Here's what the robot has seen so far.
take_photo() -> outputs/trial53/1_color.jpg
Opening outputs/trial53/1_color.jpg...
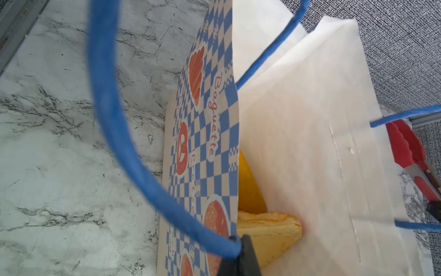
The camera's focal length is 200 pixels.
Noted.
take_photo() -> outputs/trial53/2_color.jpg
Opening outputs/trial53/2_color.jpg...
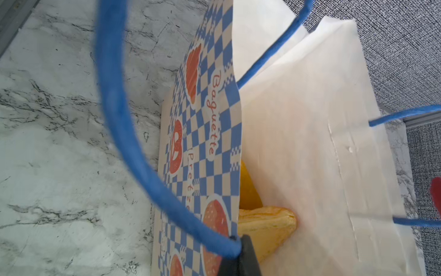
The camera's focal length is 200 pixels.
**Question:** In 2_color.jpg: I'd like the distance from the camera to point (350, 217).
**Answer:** 17.2 centimetres

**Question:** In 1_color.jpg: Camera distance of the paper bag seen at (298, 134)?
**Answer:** 22.0 centimetres

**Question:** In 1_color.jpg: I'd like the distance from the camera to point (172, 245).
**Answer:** 20.2 centimetres

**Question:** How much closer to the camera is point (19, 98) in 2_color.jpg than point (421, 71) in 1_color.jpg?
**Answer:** 26.7 centimetres

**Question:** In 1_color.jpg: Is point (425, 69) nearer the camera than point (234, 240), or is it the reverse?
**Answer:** point (234, 240)

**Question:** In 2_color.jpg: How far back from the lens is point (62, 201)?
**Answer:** 28.4 centimetres

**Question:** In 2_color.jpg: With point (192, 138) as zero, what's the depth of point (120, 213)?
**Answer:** 16.8 centimetres

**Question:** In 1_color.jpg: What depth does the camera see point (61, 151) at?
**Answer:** 29.6 centimetres

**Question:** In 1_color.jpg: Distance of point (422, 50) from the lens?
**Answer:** 49.7 centimetres

